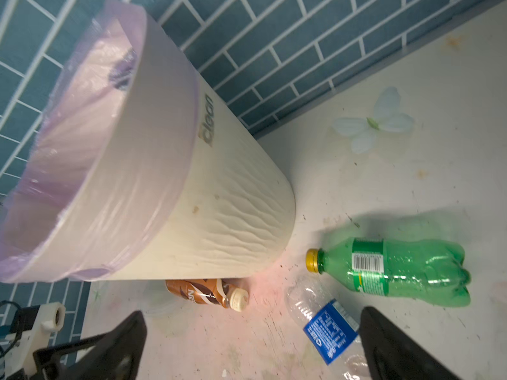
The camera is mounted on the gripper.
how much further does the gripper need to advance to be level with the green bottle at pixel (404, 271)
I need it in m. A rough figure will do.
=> roughly 0.11 metres
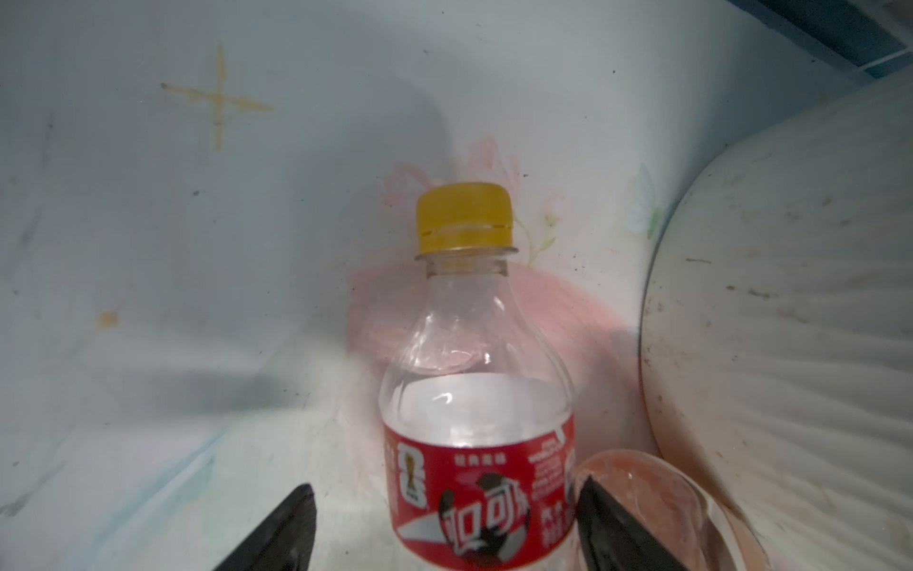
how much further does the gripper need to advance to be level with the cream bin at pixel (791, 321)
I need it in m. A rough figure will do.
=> roughly 0.03 metres
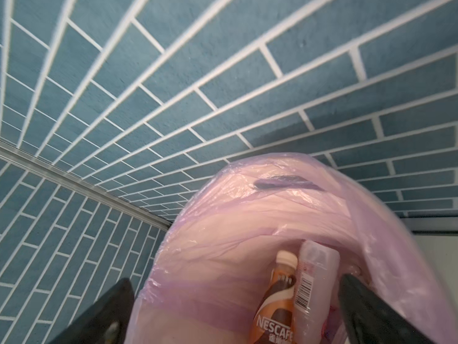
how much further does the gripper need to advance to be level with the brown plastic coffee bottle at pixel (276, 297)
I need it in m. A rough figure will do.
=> roughly 0.11 metres
